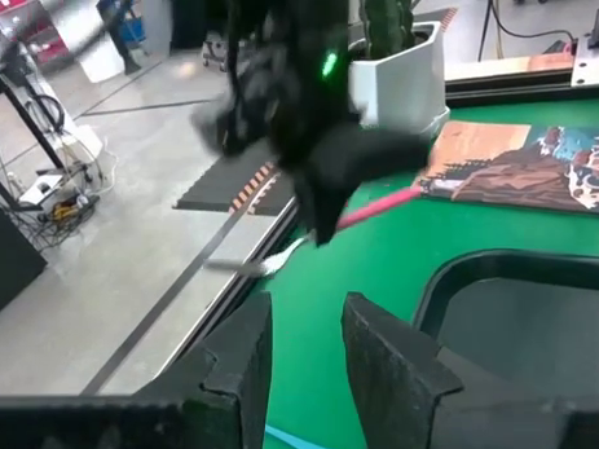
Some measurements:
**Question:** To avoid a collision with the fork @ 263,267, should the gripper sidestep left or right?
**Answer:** right

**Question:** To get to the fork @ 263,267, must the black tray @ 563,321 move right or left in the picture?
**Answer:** left

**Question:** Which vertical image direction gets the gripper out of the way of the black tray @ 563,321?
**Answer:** up

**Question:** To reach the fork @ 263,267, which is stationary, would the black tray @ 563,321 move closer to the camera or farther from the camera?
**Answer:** farther

